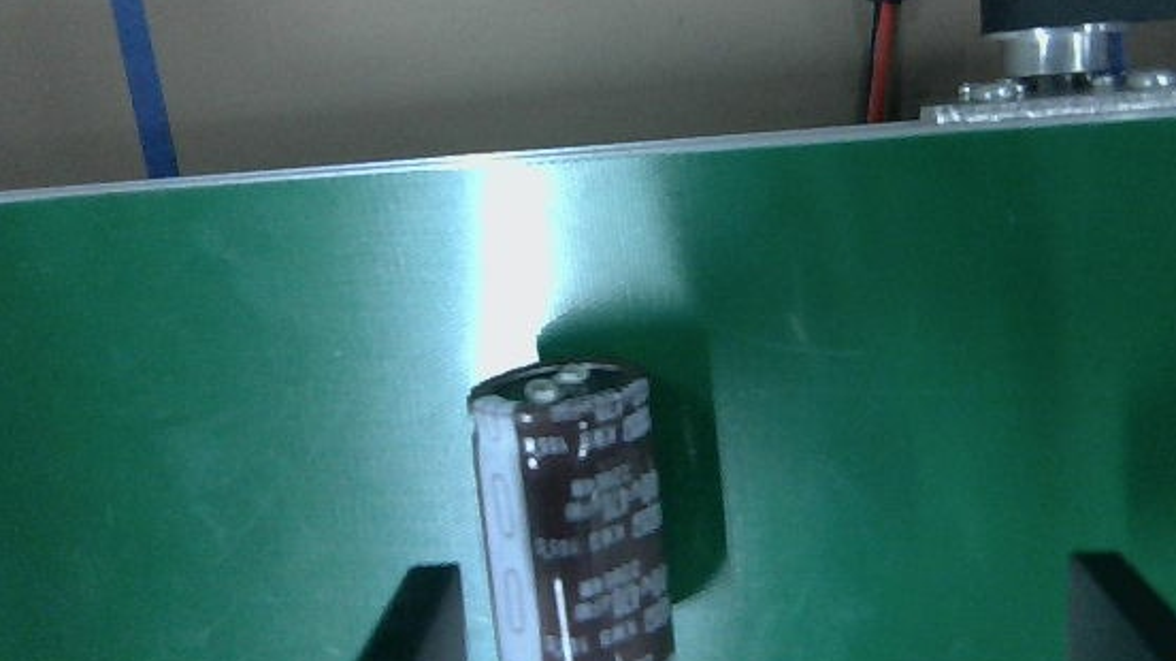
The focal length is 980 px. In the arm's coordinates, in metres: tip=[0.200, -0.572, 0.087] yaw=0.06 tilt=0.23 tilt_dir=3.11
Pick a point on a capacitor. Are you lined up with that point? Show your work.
Capacitor: at (567, 489)
Going straight down, the gripper lands at: (777, 527)
Error right in the picture ≈ -0.030 m
Error up in the picture ≈ 0.016 m
Picture right, in the arm's axes = (cos(yaw), sin(yaw)) = (cos(0.06), sin(0.06)) = (0.998, 0.060)
Picture up, in the arm's axes = (-sin(yaw), cos(yaw)) = (-0.060, 0.998)
Move = error right × picture right + error up × picture up = -0.030 × (0.998, 0.060) + 0.016 × (-0.060, 0.998) = (-0.031, 0.014) m
New position = tip + move = (0.200, -0.572) + (-0.031, 0.014) = (0.169, -0.558) m
Distance to move = √((-0.031)² + 0.014²) = 0.034 m
Lined up (within 0.02 m)? 0.034 ≥ 0.02, so no
